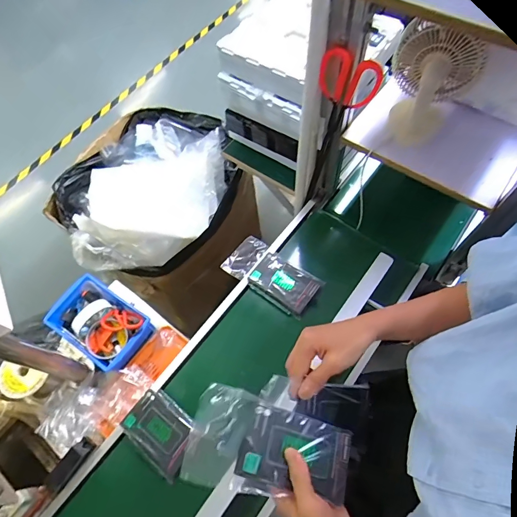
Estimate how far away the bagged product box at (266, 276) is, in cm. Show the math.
Endpoints: (235, 249), (311, 301)
Physical span ≈ 19.8 cm
Span in pixels = √((311 - 235)² + (301 - 249)²) = 92 px
Focal length ≈ 370 px
Distance from the camera = focal length × physical span / span in pixels = 370 × 19.8 / 92 = 79.6 cm
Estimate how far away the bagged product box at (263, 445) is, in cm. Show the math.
Endpoints: (192, 425), (350, 450)
Physical span ≈ 18.4 cm
Span in pixels = √((350 - 192)² + (450 - 425)²) = 160 px
Distance from the camera = focal length × physical span / span in pixels = 370 × 18.4 / 160 = 42.5 cm
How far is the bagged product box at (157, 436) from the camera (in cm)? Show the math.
Endpoints: (124, 418), (178, 475)
Physical span ≈ 14.1 cm
Span in pixels = √((178 - 124)² + (475 - 418)²) = 79 px
Distance from the camera = focal length × physical span / span in pixels = 370 × 14.1 / 79 = 66.0 cm
